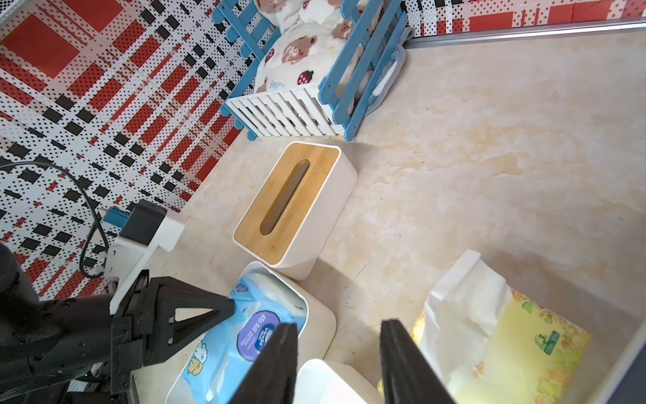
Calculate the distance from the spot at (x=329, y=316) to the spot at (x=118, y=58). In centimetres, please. 63.5 centimetres
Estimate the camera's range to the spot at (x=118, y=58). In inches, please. 21.7 inches
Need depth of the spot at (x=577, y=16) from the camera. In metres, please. 0.341 metres
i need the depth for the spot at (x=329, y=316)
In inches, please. 11.9 inches
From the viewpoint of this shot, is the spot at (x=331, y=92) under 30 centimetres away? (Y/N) N
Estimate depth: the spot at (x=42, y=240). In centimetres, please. 56.4 centimetres
